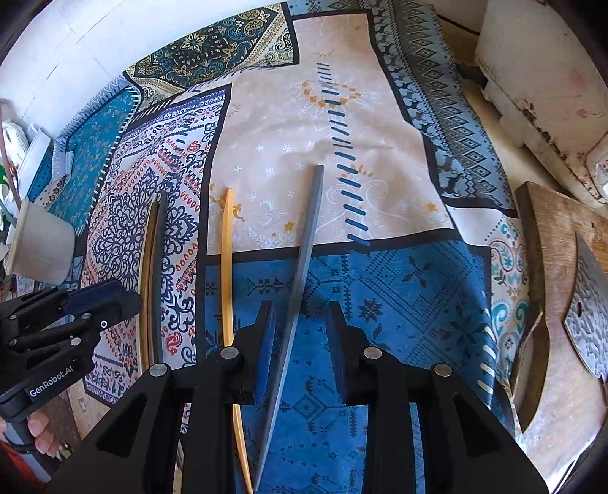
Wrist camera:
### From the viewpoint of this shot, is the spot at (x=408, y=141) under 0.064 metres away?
No.

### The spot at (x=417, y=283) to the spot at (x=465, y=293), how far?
About 0.030 metres.

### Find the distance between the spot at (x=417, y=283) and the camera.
Estimated at 0.123 metres.

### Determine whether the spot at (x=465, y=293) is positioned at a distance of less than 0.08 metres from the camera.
No.

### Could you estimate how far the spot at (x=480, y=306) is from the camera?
It's about 0.093 metres away.

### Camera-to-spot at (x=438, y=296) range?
The depth is 0.115 metres.

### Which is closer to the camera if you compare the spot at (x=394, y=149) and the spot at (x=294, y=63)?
The spot at (x=394, y=149) is closest.

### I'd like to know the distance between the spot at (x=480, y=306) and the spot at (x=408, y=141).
That's roughly 0.120 metres.

